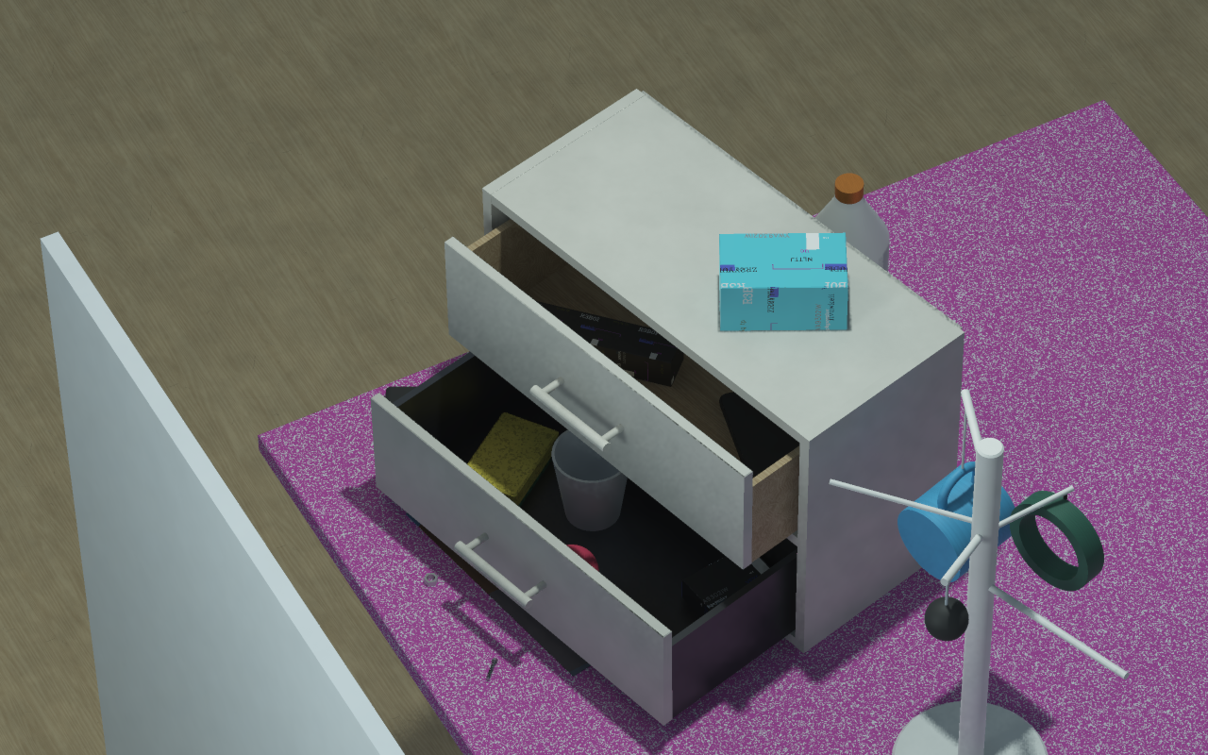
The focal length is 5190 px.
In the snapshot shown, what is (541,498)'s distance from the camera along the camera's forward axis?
5495 mm

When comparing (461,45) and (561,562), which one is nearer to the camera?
(561,562)

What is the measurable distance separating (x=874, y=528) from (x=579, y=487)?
1.031 feet

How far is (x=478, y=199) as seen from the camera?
7116 millimetres

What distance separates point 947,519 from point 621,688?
426 millimetres

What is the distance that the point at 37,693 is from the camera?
6.52m

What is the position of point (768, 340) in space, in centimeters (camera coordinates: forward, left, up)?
(522.4, -16.6, 3.8)

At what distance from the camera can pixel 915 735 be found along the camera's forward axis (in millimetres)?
5271

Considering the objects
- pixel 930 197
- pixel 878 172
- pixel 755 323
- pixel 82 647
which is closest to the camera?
pixel 755 323

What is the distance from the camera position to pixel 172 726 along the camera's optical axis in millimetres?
5492

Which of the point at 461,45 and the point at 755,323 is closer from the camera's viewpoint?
the point at 755,323

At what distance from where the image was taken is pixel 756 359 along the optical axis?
5.21 meters

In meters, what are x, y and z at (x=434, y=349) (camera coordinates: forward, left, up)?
(6.923, 0.226, 0.037)

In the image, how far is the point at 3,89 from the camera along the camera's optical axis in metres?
7.28

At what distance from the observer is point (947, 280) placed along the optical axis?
573.0 centimetres

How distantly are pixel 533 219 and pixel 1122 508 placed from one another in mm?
707

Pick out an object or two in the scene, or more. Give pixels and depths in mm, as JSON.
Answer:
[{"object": "sponge", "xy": [514, 456], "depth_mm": 5499}]

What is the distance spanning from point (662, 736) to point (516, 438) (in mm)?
405
